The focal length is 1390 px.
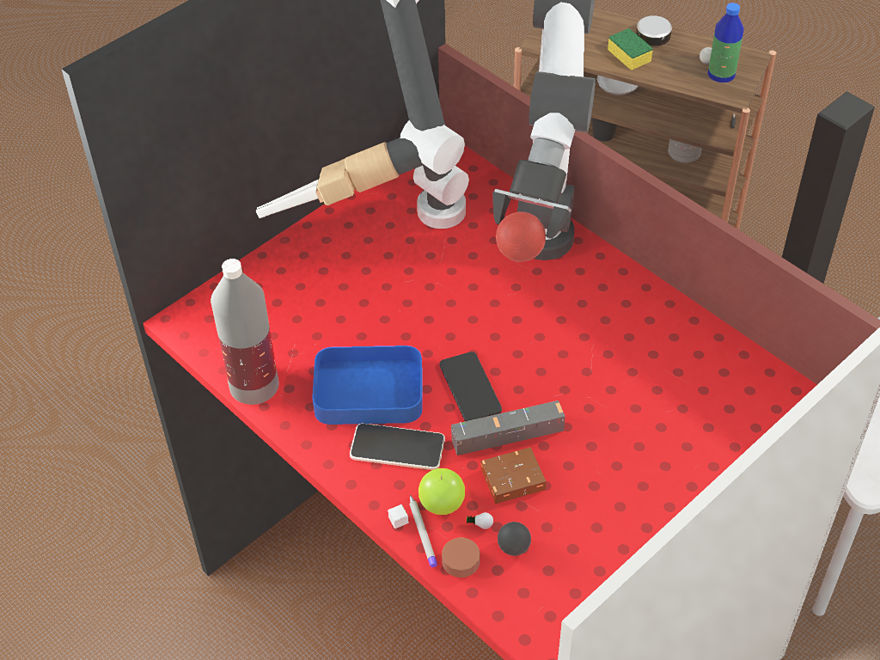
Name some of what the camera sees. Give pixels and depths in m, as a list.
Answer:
- marker (423, 533): 2.255 m
- phone (470, 386): 2.455 m

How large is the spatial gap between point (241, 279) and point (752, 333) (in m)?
0.93

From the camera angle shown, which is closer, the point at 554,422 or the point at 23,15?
the point at 554,422

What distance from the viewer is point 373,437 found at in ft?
7.83

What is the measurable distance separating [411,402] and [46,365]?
1584 millimetres

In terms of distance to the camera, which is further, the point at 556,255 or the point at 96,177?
the point at 556,255

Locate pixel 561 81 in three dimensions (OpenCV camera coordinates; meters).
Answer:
(0.197, -0.403, 2.251)

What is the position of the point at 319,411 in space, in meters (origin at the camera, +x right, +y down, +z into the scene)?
(-0.208, 0.140, 2.394)

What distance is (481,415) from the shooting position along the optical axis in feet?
7.92

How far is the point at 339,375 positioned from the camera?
248.1 centimetres

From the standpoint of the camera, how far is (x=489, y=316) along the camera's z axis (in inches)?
101.19

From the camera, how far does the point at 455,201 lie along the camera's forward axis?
268.4 centimetres

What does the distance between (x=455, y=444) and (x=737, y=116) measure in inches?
58.39

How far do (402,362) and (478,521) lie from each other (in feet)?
1.22

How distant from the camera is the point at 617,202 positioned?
2.60m

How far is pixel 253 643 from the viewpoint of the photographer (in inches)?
123.69

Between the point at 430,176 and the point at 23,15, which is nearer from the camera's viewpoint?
the point at 430,176

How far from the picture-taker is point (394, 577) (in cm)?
324.5
